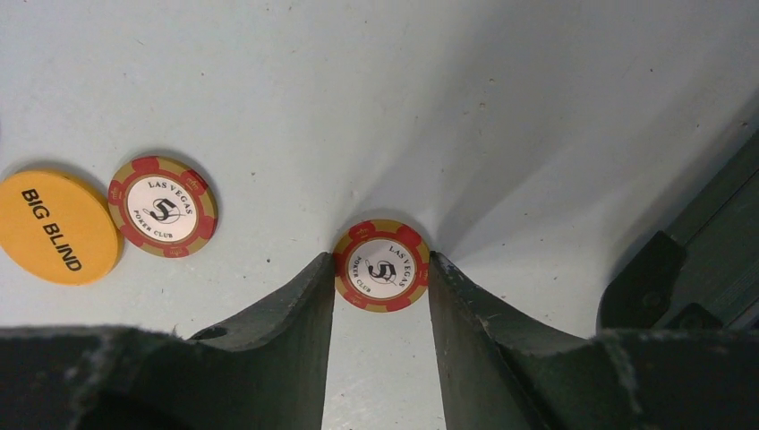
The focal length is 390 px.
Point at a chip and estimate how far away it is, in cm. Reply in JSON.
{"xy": [162, 202], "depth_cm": 14.2}
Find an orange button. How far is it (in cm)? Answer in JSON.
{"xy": [59, 233], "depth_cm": 14.6}
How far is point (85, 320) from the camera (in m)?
0.164
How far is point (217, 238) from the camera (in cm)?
15.0
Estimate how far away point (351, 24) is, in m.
0.121
